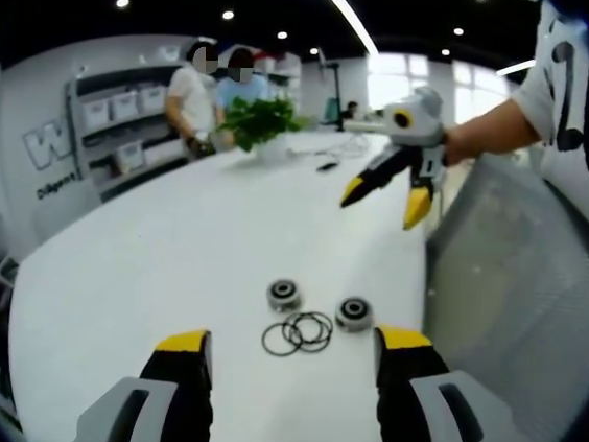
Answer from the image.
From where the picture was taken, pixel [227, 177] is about 32.4in away.
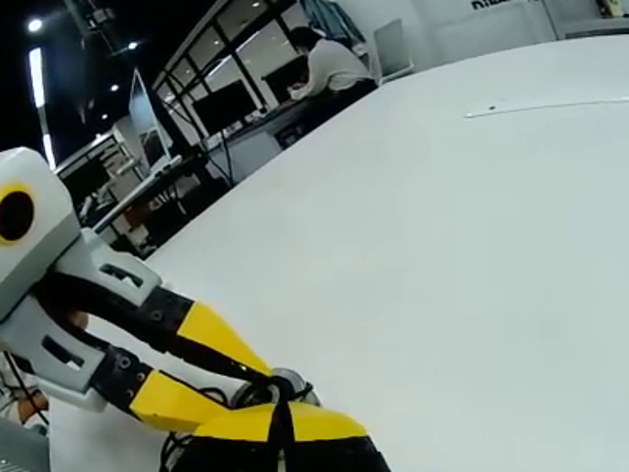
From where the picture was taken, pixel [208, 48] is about 145.9in away.
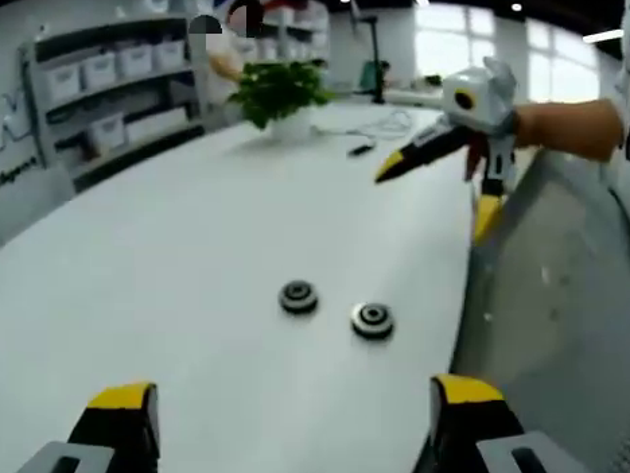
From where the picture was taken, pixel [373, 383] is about 9.0in away.
